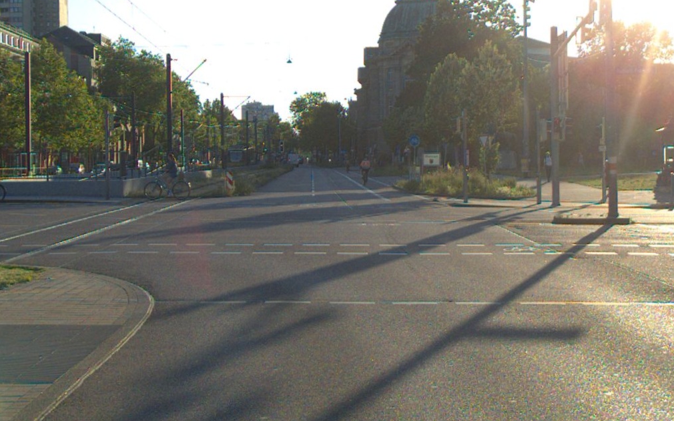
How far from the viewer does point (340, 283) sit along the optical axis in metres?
13.6

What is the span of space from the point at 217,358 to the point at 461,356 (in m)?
1.91

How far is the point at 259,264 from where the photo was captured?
53.4 feet

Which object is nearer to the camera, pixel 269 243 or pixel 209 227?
pixel 269 243

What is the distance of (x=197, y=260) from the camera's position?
1655 centimetres

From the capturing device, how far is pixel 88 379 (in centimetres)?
768

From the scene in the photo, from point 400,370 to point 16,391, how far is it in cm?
272

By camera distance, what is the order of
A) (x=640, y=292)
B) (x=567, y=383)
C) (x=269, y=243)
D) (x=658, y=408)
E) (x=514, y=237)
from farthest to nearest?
(x=514, y=237) → (x=269, y=243) → (x=640, y=292) → (x=567, y=383) → (x=658, y=408)

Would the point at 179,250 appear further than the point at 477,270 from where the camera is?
Yes

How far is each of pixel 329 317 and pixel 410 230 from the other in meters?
13.1

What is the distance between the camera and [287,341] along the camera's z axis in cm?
929

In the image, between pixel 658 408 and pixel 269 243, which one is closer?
pixel 658 408

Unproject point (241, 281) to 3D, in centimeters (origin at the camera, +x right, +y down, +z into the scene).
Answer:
(-121, 86, 1378)

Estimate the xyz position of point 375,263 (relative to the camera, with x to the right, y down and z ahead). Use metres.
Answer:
(0.59, 0.76, 16.34)

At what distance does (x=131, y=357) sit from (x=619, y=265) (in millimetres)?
9273

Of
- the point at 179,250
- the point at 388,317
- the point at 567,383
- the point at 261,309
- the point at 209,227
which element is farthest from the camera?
the point at 209,227

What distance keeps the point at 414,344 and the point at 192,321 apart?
2356 millimetres

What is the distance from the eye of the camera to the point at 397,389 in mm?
7421

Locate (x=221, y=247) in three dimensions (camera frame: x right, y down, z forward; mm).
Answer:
(-2053, 625, 19343)

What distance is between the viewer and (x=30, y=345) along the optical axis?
8.99m

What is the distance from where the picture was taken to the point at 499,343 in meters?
9.27

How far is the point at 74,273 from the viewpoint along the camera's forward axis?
583 inches

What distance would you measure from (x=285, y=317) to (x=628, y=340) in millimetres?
3317
